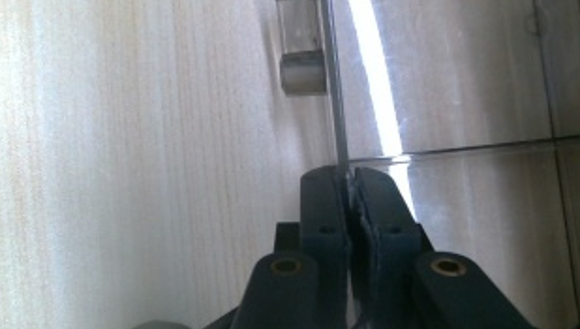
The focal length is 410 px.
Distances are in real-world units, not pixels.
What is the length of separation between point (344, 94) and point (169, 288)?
73 mm

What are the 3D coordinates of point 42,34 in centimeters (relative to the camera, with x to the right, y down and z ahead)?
(-7.0, -3.6, 11.8)

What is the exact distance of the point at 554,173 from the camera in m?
0.11

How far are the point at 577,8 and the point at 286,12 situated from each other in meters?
0.07

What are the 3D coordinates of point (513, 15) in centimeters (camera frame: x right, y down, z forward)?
(6.6, -4.4, 11.9)

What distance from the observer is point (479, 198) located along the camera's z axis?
0.11 m

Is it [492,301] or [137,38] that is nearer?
[492,301]

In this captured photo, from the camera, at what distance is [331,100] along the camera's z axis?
0.380 feet

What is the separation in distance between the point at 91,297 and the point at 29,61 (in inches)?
2.69

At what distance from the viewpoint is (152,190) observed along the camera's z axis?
11.5 cm

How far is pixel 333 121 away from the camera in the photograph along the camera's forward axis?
4.58 inches

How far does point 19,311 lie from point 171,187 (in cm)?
5.3

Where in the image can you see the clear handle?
(297, 23)

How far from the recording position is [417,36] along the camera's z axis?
0.388 feet

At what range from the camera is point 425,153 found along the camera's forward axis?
0.379ft

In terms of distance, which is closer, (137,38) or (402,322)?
(402,322)

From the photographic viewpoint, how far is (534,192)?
0.11 metres
